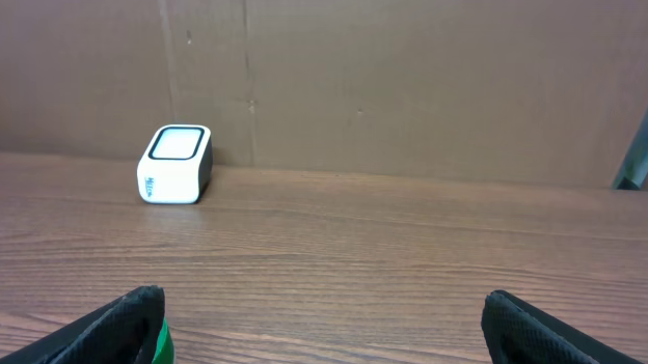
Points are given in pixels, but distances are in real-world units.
As the crow flies, pixel column 590, row 185 to pixel column 139, row 170 is 30.0 in.
The segment joining pixel column 80, row 170 and pixel column 329, row 291 has a length of 20.8 in.
In the comparison between pixel column 20, row 225 and pixel column 619, row 118, the closer to the camera is pixel column 20, row 225.
